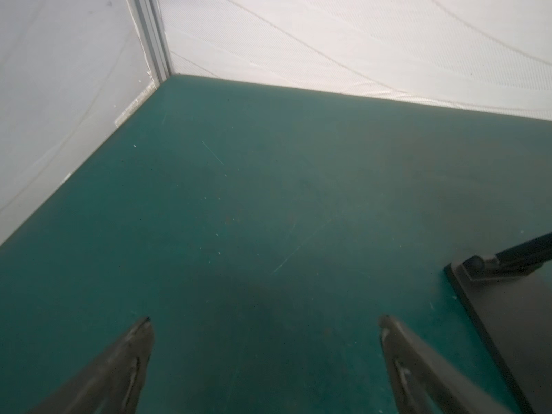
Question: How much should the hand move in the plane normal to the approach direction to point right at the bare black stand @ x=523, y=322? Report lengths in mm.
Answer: right: 188, down: 62

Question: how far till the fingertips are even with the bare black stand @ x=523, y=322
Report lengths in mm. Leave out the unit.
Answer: 48

